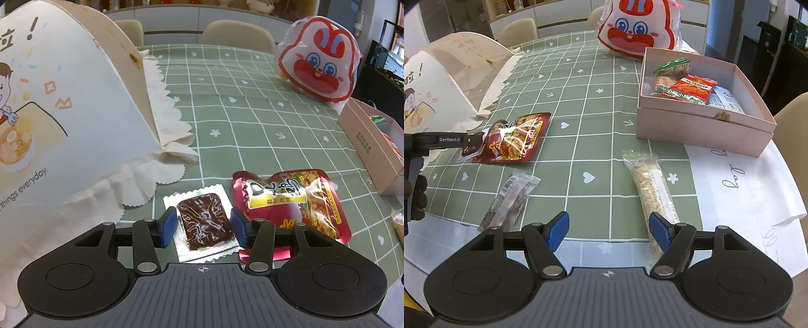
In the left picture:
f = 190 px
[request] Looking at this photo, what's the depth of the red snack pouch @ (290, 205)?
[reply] Looks like 16.5 centimeters.
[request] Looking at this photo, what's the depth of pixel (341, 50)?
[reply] Looks like 28.6 centimeters.
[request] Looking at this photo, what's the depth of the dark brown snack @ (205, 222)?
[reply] Looks like 16.2 centimeters.
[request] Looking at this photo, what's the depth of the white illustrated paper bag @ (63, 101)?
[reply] Looks like 12.8 centimeters.
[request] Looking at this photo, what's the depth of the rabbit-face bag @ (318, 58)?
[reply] Looks like 32.0 centimeters.
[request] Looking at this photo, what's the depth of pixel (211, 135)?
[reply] Looks like 24.9 centimeters.
